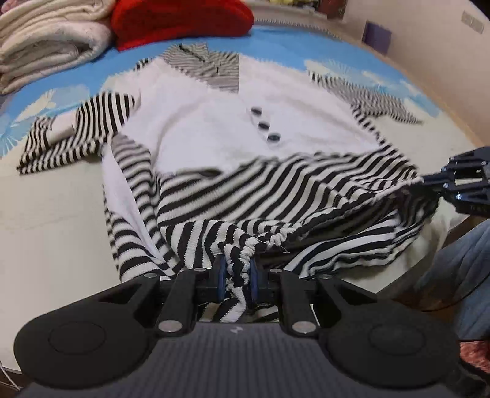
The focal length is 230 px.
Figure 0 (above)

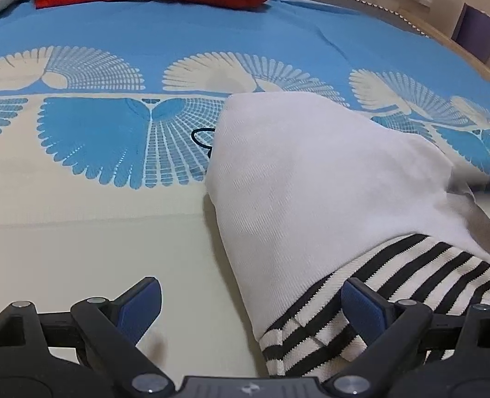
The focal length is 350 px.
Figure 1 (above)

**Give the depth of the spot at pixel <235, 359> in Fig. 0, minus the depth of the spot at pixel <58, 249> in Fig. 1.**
-18.3 cm

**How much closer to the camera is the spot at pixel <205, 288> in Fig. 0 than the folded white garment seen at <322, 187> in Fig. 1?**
9.0 cm

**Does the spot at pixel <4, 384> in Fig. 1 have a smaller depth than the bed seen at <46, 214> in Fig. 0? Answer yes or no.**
yes

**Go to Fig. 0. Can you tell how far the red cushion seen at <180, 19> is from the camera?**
roughly 63.9 cm

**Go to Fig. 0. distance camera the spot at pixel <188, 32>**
roughly 70.8 cm

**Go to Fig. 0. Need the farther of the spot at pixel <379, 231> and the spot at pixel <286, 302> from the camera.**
the spot at pixel <379, 231>

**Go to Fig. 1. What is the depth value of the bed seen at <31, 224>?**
roughly 23.8 cm

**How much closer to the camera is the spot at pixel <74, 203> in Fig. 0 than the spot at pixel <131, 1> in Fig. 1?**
42.9 cm

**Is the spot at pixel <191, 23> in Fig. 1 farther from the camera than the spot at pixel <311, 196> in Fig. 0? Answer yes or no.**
yes

